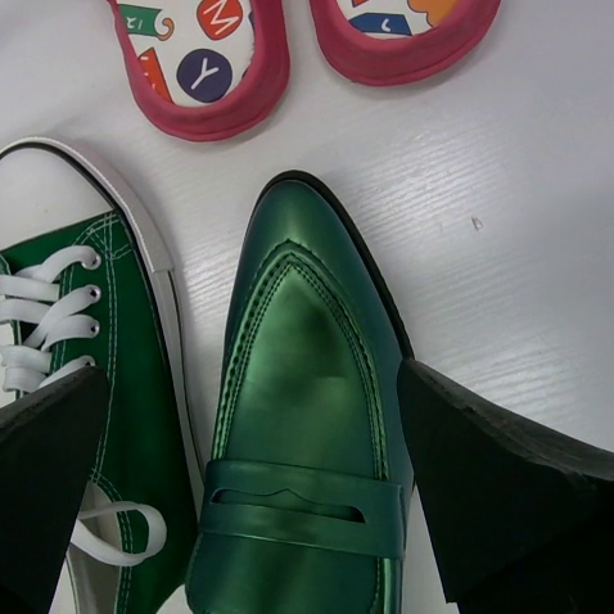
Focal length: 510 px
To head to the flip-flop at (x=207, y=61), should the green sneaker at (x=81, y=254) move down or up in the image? up
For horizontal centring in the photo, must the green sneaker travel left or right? right
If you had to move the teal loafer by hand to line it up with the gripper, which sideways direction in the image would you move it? left
